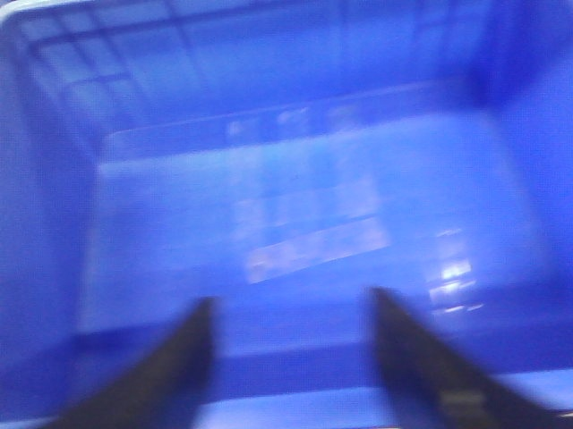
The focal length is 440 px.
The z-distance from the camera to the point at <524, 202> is 384mm.
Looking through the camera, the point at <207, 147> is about 463mm away.
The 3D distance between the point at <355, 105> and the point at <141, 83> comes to 214mm.
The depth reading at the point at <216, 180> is 444mm.
